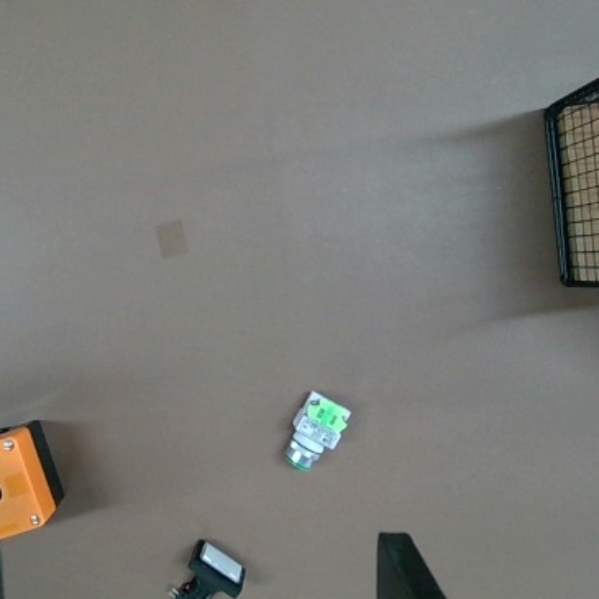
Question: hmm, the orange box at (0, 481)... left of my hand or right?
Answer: left

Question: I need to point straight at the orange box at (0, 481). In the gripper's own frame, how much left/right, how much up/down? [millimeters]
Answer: 176 mm to the left and 106 mm down

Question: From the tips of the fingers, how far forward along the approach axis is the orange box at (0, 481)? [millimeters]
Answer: 335 mm

